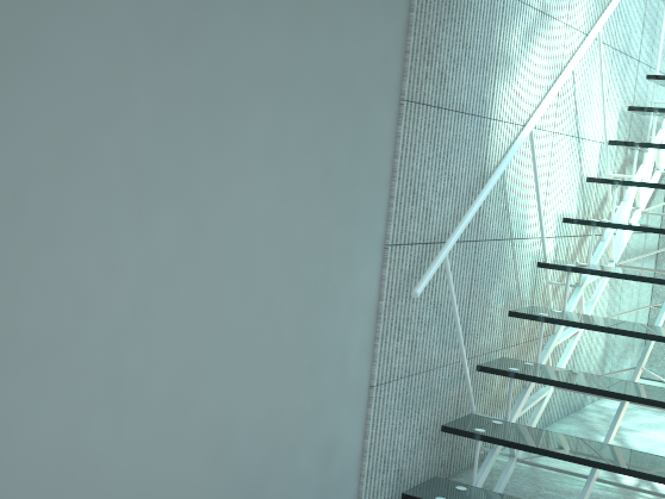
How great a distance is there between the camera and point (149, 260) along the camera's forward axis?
2075 millimetres

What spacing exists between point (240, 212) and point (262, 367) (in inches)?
15.7

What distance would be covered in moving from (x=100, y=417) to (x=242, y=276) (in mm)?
511

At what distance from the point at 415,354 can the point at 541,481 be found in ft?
2.65

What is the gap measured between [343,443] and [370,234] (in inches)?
23.0

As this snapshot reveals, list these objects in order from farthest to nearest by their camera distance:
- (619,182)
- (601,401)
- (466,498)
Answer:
(601,401), (619,182), (466,498)

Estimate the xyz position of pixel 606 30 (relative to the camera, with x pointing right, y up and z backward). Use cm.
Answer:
(113, 91, -447)

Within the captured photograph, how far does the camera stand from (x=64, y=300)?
6.17 ft

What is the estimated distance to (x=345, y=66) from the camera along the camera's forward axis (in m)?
2.65

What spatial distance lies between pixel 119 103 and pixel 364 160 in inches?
38.7

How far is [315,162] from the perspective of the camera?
258cm

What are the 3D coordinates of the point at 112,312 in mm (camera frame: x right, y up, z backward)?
(-420, -121, -1998)

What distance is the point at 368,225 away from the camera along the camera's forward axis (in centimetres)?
287

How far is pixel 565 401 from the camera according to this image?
15.4ft

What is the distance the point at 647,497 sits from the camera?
362cm

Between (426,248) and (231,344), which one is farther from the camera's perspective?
(426,248)

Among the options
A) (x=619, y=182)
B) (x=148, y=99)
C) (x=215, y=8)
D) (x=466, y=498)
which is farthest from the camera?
(x=619, y=182)

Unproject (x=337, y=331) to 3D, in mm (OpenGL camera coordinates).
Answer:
(13, -218, -2798)

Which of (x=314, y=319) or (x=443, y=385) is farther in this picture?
(x=443, y=385)

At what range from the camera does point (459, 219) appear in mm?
3391

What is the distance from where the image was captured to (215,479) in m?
2.38

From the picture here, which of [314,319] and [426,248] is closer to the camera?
[314,319]

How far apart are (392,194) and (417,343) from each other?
1.71 feet
